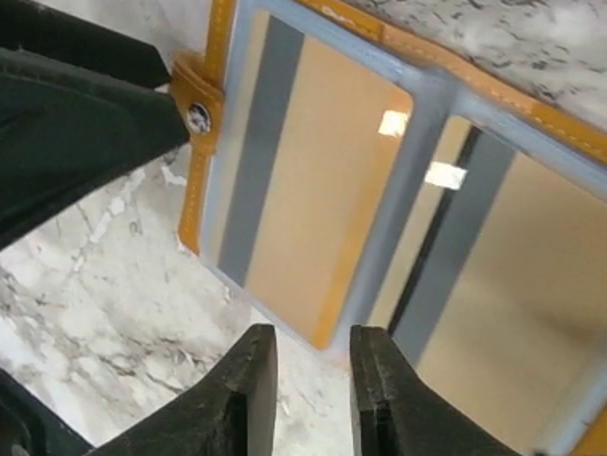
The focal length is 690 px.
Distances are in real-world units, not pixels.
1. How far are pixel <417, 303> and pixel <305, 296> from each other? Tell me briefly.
4.0 centimetres or so.
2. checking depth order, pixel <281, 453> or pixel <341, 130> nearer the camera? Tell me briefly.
Pixel <341, 130>.
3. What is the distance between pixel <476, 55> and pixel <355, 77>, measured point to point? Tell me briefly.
3.0 centimetres
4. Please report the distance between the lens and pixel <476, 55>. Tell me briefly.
Pixel <476, 55> sits about 16.1 centimetres away.
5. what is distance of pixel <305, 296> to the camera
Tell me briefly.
The camera is 20.6 centimetres from pixel <305, 296>.
